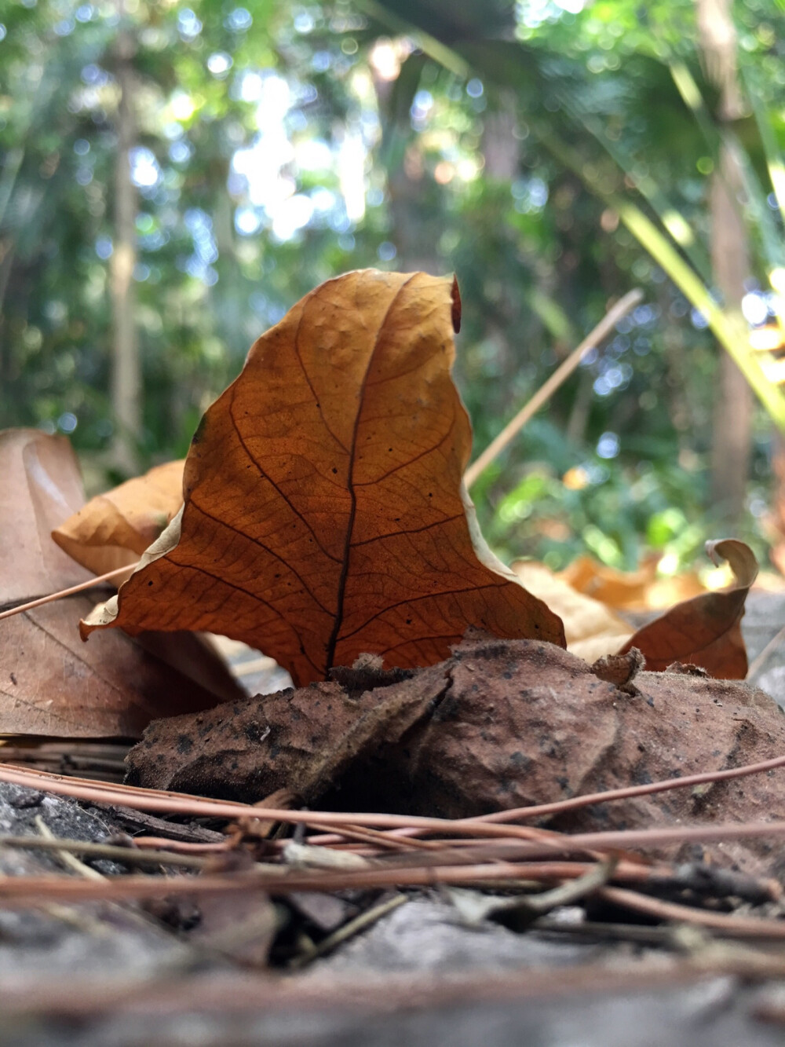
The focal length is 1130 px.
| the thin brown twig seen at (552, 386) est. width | 0.3 cm. |
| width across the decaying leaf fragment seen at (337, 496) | 6.7 cm. |
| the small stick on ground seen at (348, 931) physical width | 0.2 cm. |
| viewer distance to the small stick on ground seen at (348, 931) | 14.9 cm. |
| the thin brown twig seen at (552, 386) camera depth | 26.9 cm. |
